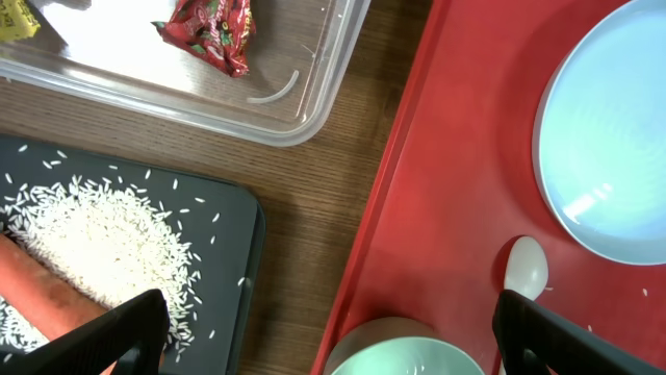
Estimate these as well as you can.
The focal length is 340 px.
The point at (235,153) and the point at (594,303): how much farther off is the second one (inches)?
Answer:
Looks like 1.5 inches.
